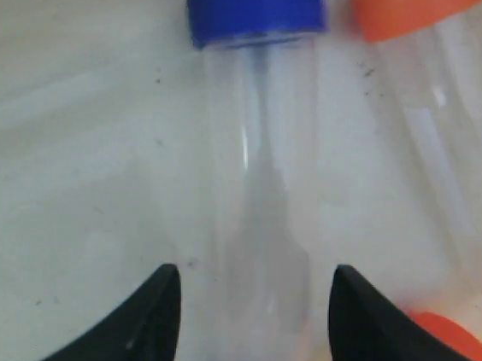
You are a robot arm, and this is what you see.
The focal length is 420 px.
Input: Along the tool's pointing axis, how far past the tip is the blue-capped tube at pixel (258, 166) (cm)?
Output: 2.0cm
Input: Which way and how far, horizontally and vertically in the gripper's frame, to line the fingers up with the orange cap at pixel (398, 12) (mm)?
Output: 36mm right / 75mm up
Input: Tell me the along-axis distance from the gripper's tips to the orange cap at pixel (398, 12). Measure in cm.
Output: 1.5cm
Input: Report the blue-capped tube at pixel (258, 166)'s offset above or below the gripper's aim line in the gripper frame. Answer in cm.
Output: 3.2cm up
